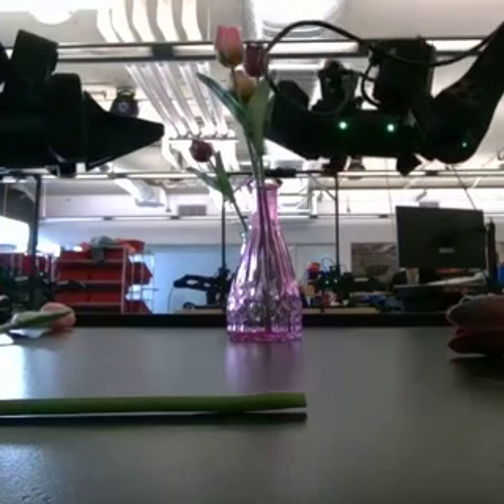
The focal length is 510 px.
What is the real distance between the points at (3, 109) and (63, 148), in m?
0.09
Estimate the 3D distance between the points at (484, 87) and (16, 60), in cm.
44.2
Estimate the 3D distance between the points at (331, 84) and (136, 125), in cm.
26.4
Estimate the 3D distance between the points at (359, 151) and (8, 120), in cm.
37.5
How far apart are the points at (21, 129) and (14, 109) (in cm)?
1.9
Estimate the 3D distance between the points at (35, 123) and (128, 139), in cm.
7.4
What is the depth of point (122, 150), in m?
0.45
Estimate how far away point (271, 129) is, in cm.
58.4
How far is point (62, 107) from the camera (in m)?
0.37
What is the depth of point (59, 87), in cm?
36.5
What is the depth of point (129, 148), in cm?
45.1
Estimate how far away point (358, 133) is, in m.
0.60
